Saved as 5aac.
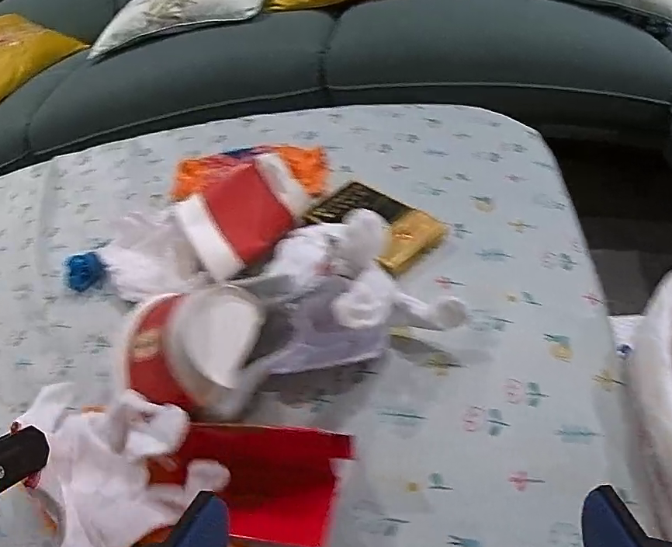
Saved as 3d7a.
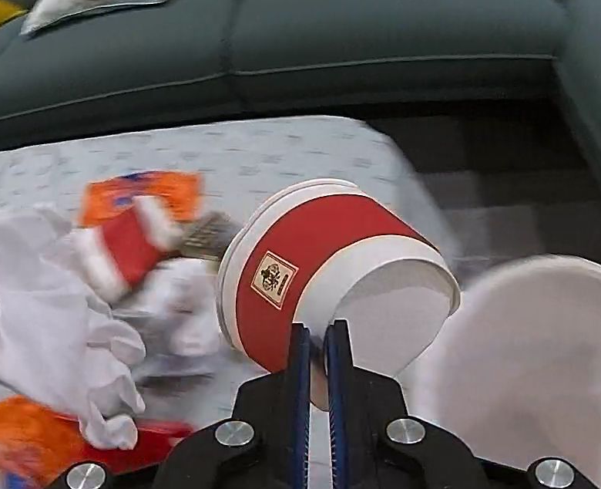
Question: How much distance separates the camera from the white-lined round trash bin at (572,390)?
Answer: Close to 42.5 cm.

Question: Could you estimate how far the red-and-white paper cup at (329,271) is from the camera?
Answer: Maybe 14.0 cm.

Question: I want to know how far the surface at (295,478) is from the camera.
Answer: Somewhere near 7.7 cm.

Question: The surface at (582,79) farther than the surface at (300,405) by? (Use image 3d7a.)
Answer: 62.6 cm, approximately.

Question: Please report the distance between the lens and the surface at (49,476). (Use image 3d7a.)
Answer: Close to 30.1 cm.

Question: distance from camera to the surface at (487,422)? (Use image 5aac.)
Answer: It's roughly 23.3 cm from the lens.

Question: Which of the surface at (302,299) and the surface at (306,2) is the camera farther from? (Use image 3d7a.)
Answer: The surface at (306,2), it's more distant.

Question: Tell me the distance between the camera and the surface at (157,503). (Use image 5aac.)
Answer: Maybe 18.7 cm.

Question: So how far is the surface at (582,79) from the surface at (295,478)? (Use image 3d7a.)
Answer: Around 88.9 cm.

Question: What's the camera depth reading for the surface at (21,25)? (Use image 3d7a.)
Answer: Approximately 115.3 cm.

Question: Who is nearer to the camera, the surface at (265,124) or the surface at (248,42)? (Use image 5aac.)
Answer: The surface at (265,124), by the look of it.

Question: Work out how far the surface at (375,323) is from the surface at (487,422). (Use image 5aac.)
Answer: It comes to 7.8 cm.

